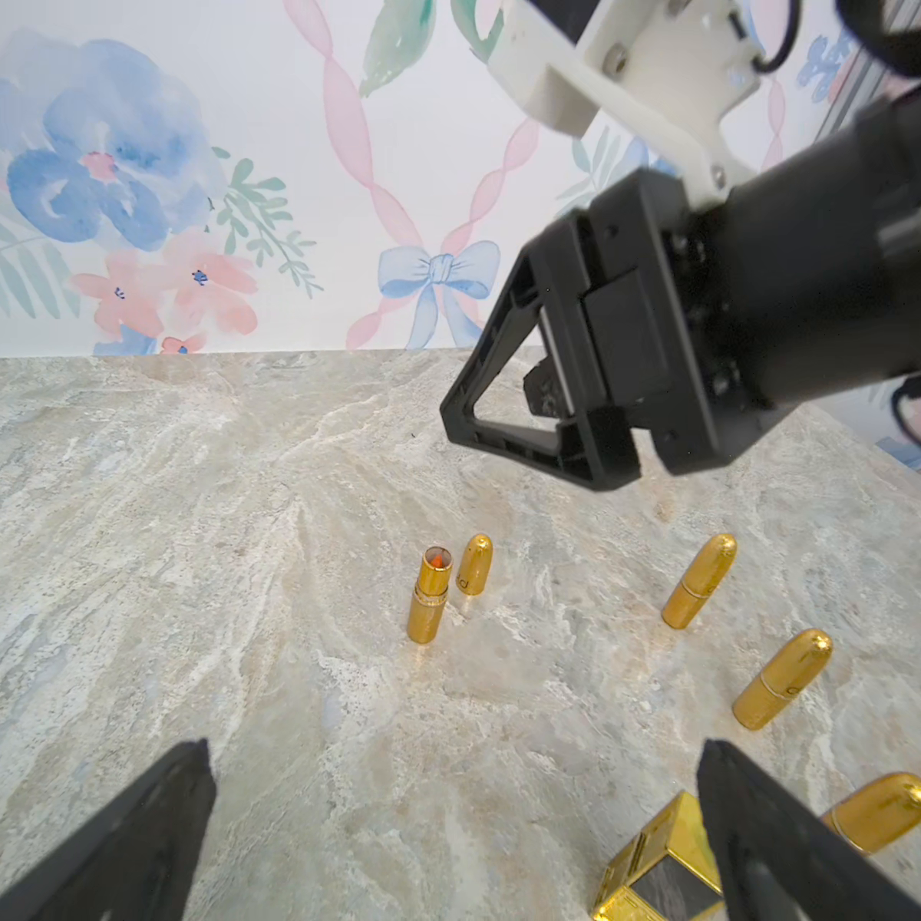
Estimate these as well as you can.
How far is the gold lipstick tube at (433, 580) from my fingertips?
A. 0.178 metres B. 0.346 metres
=> A. 0.178 metres
Would you need to slide right to line up with the gold bullet-shaped lipstick at (797, 663)?
A. Yes B. No
=> A. Yes
Along the approach direction, how far must the gripper still advance to reach the gold bullet-shaped lipstick at (797, 663)?
A. 0.027 metres B. 0.046 metres C. 0.079 metres D. 0.135 metres
=> D. 0.135 metres
